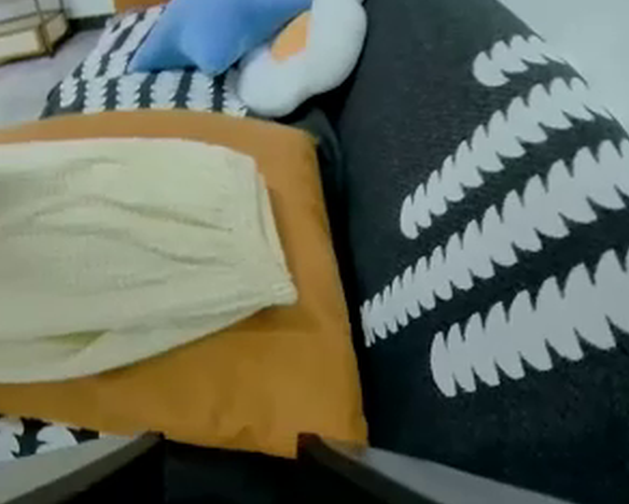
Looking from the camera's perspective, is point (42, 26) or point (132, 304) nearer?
point (132, 304)

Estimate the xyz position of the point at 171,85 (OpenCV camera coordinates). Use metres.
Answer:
(-0.247, -0.313, 0.527)

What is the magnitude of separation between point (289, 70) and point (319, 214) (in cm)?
30.6

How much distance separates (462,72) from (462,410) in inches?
11.03

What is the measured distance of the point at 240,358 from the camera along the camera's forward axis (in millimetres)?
224

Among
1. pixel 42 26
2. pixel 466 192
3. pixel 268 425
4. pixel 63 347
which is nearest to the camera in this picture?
pixel 63 347

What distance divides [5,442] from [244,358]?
265 millimetres

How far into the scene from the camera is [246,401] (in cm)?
21.3

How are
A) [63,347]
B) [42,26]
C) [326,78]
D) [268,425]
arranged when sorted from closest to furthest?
[63,347], [268,425], [326,78], [42,26]

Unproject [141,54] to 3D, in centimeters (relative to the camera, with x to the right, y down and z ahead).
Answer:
(-32.0, -40.1, 53.5)

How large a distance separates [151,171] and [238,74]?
428 mm

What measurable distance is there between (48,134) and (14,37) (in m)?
1.659

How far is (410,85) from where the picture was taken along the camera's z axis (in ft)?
1.147

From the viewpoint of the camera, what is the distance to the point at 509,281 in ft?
0.675

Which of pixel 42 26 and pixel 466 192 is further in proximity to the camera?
pixel 42 26

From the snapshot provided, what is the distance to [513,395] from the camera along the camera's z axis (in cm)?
17.9

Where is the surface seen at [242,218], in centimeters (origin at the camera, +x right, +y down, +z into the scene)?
(-5.3, -2.6, 23.9)

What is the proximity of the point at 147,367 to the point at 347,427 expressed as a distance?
0.153 m

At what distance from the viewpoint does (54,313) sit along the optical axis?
16.5 centimetres

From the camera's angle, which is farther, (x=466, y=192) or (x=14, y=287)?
(x=466, y=192)

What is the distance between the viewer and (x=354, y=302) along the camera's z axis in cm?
37.9

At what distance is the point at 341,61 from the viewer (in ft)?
1.488

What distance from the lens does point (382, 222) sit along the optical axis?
0.354m
